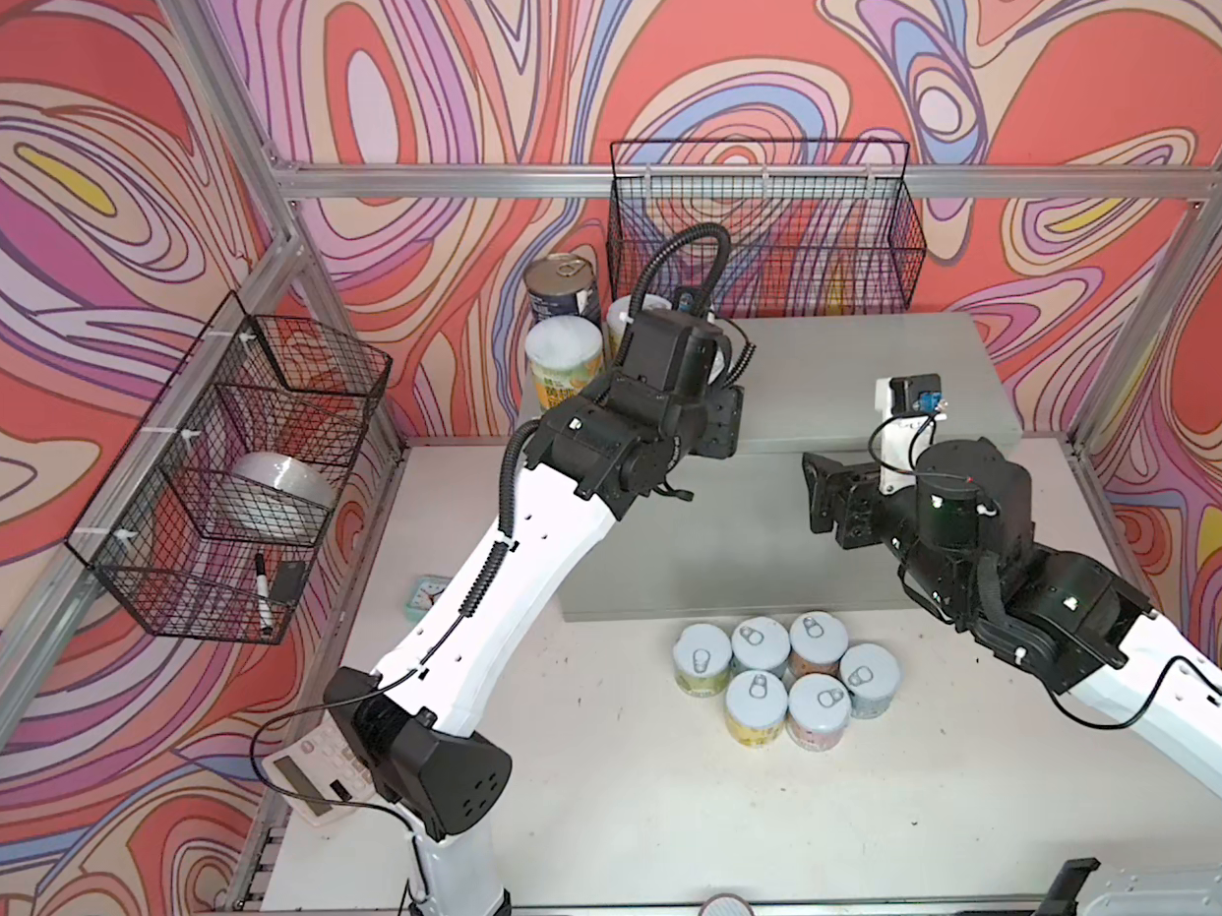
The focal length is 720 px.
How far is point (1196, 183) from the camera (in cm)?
92.9
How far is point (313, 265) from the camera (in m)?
0.98
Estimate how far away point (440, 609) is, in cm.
46.7
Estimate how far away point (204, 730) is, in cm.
80.6
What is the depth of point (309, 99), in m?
0.85
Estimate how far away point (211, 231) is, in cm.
82.0
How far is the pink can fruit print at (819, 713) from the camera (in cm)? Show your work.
Real span ≈ 9.1 cm
Opposite edges: (819, 674), (819, 752)
Apparent span = 752 − 674 = 78 px
Distance = focal length × real span / apparent span = 720 × 9.1 / 78 = 84.0 cm
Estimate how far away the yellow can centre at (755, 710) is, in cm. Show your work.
Real span ≈ 9.7 cm
Opposite edges: (755, 669), (755, 750)
Apparent span = 750 − 669 = 81 px
Distance = focal length × real span / apparent span = 720 × 9.7 / 81 = 86.2 cm
